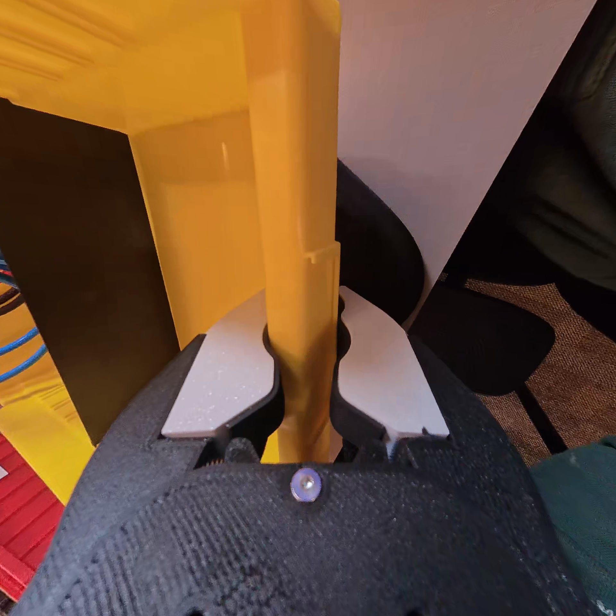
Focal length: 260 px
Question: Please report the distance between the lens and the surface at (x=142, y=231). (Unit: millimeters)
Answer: 161 millimeters.

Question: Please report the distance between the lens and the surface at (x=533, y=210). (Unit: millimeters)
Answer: 181 millimeters.

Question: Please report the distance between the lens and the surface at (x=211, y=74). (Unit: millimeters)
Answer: 90 millimeters.

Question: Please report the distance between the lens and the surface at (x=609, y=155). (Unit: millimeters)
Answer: 123 millimeters.

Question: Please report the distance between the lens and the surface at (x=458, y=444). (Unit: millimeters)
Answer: 61 millimeters.

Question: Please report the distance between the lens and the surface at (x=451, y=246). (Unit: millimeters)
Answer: 146 millimeters.

